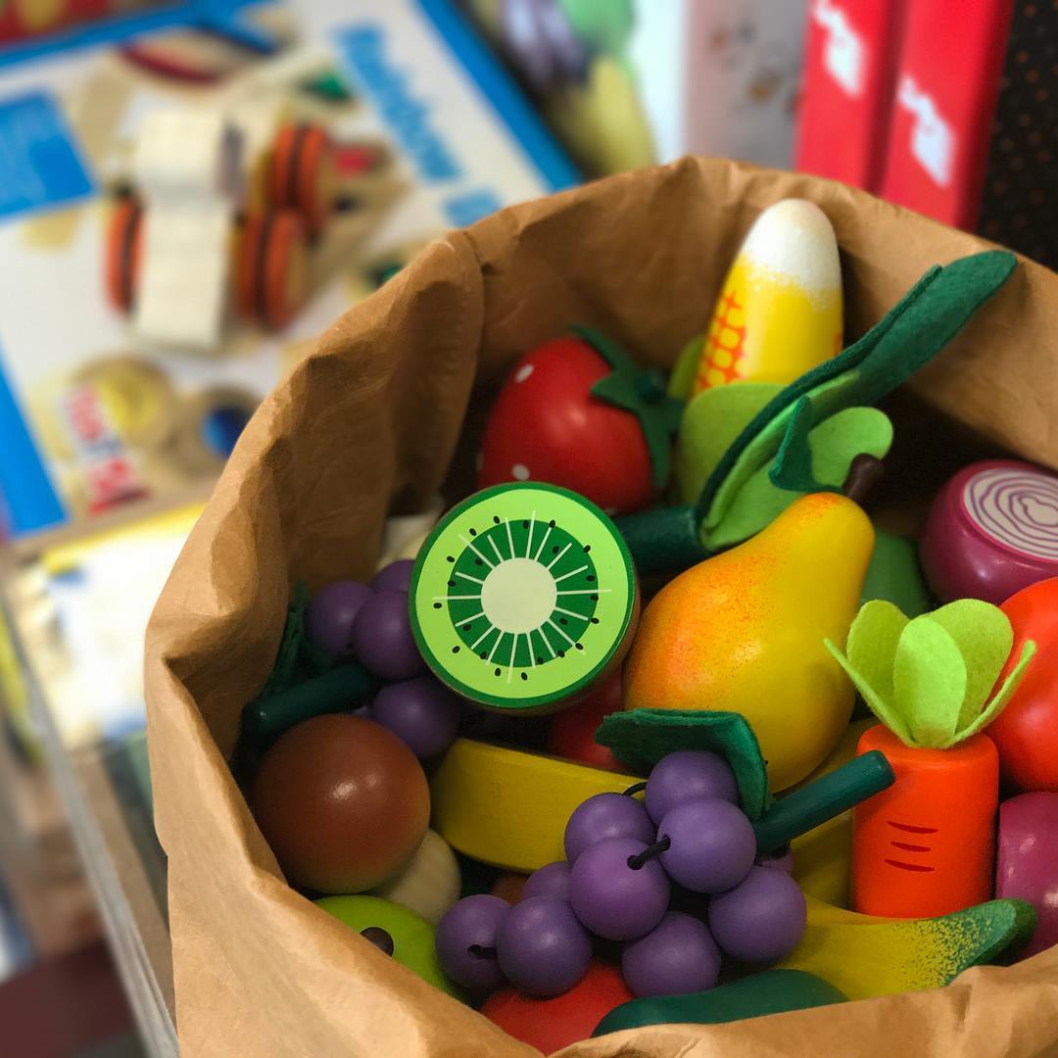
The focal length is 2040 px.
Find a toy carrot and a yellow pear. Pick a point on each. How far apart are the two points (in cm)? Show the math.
Toy carrot: at (928, 754), depth ≈ 41.6 cm
Yellow pear: at (762, 634), depth ≈ 43.4 cm
Offset across the image ≈ 4.0 cm
Depth offset = 43.4 - 41.6 = 1.8 cm
Distance = sqrt(offset across the image^2 + depth offset^2) = sqrt(4.0^2 + 1.8^2) = 4.4 cm
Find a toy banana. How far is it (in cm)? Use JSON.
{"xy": [904, 946], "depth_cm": 40.7}
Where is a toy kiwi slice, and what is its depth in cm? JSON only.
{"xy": [523, 598], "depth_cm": 44.1}
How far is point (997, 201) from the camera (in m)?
0.554
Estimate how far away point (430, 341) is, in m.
0.477
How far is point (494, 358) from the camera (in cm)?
50.7
